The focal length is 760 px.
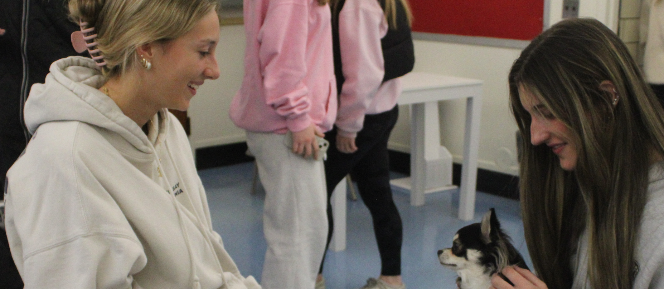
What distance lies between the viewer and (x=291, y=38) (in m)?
2.28

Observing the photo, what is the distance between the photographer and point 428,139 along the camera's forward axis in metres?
4.49

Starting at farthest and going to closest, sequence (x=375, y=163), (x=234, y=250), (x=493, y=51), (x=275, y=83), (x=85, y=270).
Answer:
(x=493, y=51) > (x=234, y=250) > (x=375, y=163) > (x=275, y=83) > (x=85, y=270)

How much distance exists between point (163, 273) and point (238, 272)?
319mm

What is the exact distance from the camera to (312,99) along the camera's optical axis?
8.02 ft

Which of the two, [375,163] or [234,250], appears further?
[234,250]

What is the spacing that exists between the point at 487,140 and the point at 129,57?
355 cm

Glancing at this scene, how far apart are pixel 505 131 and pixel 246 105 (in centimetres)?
249

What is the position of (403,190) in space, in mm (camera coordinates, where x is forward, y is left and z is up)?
(4751, -449, -291)

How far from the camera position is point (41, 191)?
1249 mm

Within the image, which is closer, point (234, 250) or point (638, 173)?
point (638, 173)

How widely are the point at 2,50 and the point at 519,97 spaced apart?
163 centimetres

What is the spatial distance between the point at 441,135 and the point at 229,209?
1473mm

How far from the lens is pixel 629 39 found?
165 inches

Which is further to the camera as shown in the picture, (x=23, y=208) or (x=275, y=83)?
(x=275, y=83)

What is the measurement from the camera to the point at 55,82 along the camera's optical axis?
136cm

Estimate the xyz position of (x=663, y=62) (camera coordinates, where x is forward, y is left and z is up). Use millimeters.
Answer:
(3888, -1731, 429)

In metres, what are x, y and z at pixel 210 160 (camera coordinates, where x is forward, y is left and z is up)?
(5.39, 0.86, -0.12)

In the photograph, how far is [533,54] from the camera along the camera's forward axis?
4.25 feet

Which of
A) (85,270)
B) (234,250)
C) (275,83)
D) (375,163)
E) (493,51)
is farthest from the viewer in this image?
(493,51)

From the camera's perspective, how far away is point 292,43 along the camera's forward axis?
7.49 ft

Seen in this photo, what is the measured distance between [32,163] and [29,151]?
0.04m

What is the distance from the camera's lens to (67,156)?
1261 millimetres
